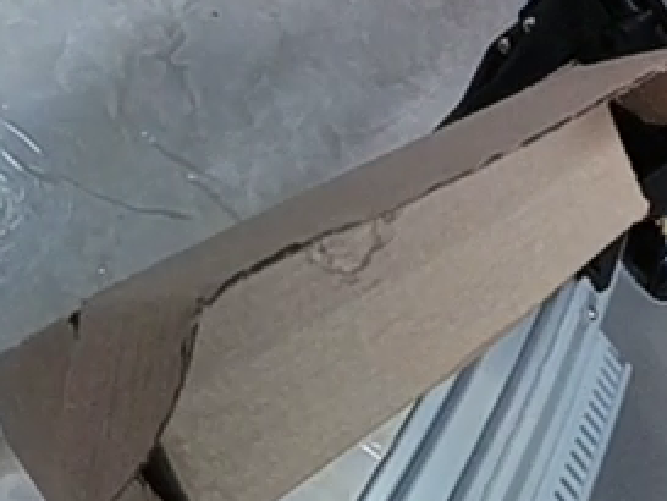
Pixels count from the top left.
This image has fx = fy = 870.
point-to-point distance the box at (377, 301)–point (238, 287) (mm): 34
point (582, 441) or point (228, 477) in front: point (228, 477)
depth to the box at (377, 301) (mm): 182
point (379, 384) camera depth (mm): 182
